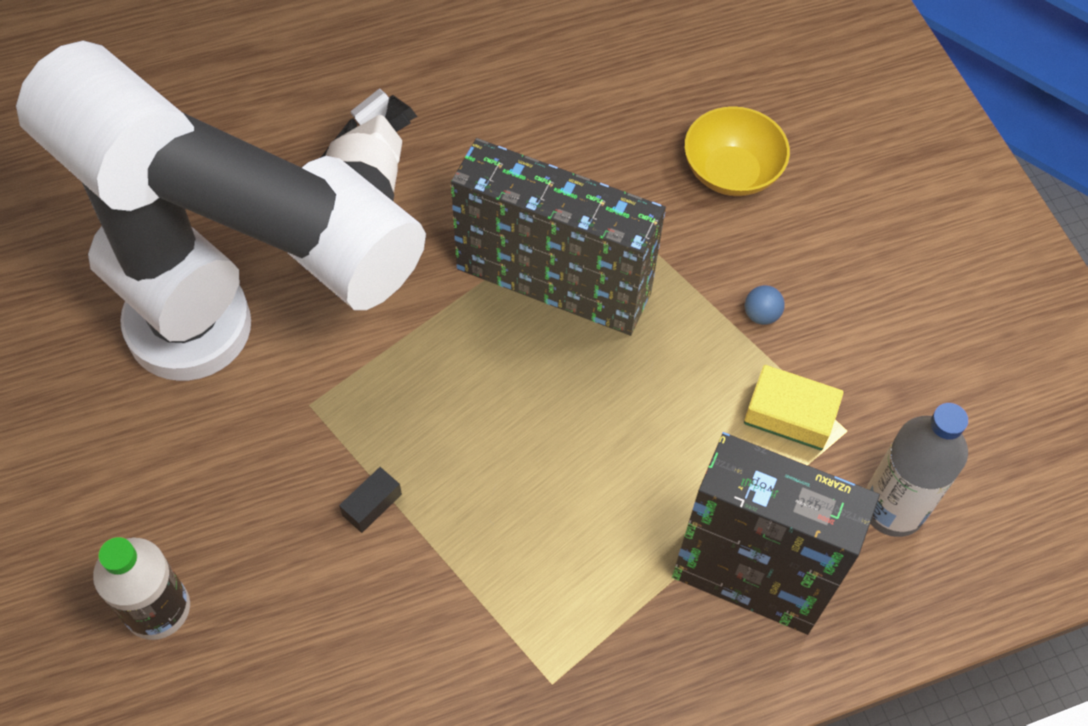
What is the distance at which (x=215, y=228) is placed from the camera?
1.505 metres

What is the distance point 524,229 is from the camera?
1357 millimetres

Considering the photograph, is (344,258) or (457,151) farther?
(457,151)

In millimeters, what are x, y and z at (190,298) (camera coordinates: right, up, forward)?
(-346, 63, 1306)

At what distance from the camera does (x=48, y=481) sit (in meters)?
1.354

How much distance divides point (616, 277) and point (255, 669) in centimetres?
52.2

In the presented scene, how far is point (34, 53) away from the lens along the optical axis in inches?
63.87

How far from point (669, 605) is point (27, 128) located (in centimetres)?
73.1

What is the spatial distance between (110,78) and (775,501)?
65.8 cm

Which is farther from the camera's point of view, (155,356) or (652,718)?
(155,356)

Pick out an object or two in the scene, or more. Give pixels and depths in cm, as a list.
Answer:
- box (773, 533): 113.1 cm

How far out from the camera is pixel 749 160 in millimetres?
1559

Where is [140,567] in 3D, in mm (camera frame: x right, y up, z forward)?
(-357, -181, 1180)

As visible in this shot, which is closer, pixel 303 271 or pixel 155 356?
pixel 155 356

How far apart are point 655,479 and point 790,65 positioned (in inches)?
23.00

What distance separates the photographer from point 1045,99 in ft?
8.183

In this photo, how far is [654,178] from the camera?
5.084 ft

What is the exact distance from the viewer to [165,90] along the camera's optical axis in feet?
5.245
